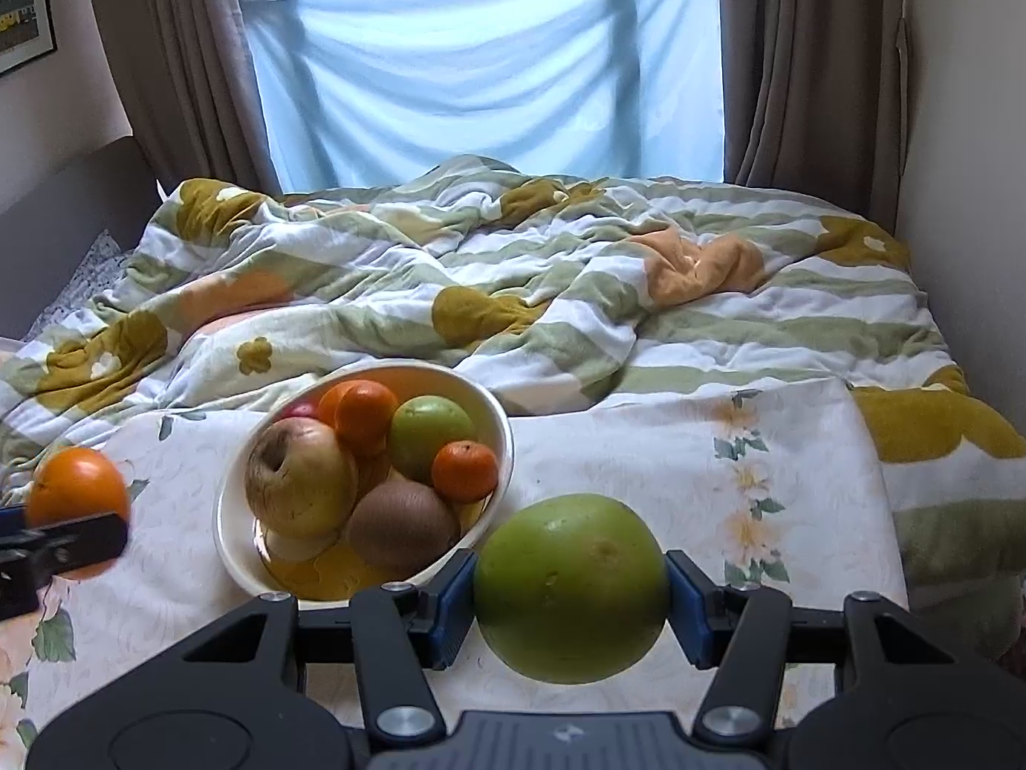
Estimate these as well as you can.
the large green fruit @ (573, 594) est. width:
4.3cm.
